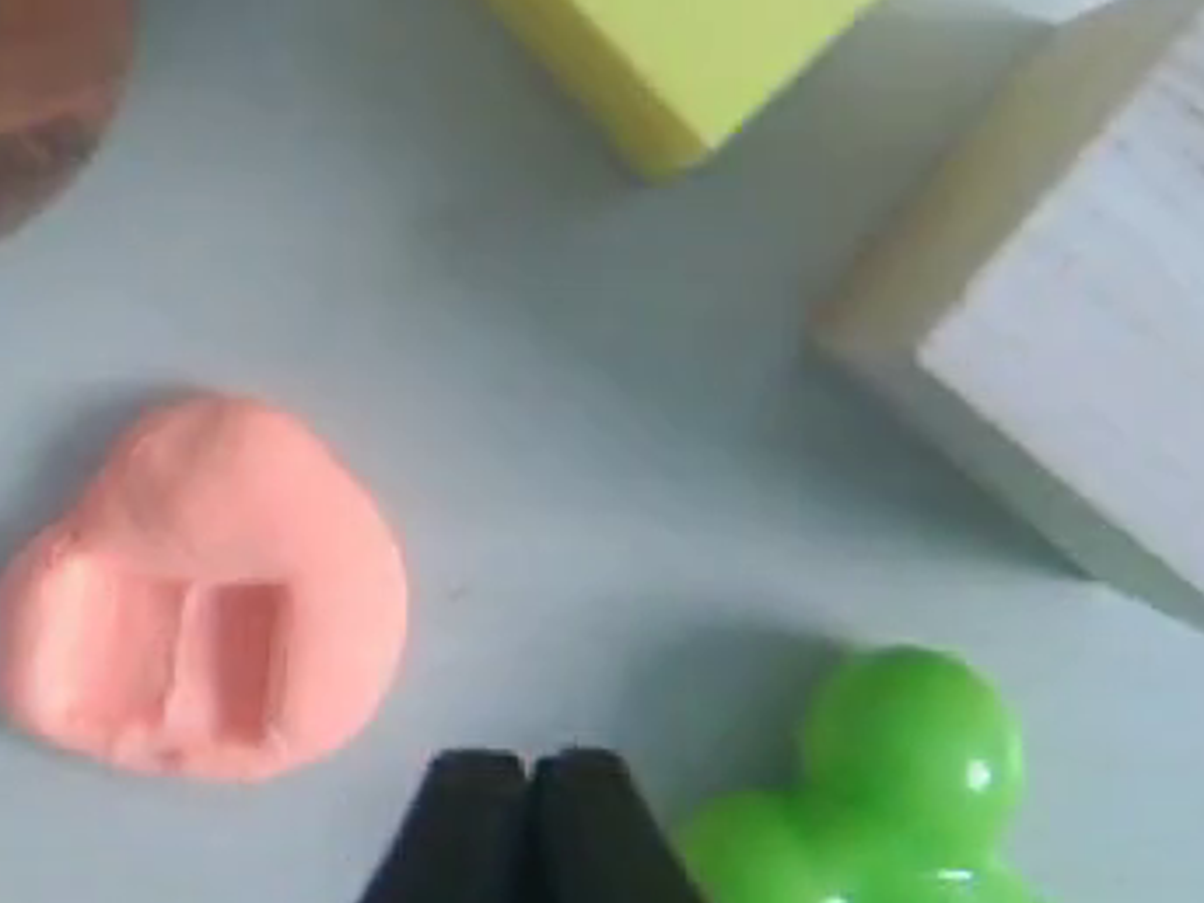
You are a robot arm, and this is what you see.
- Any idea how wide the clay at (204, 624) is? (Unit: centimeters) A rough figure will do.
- Around 5 centimeters.
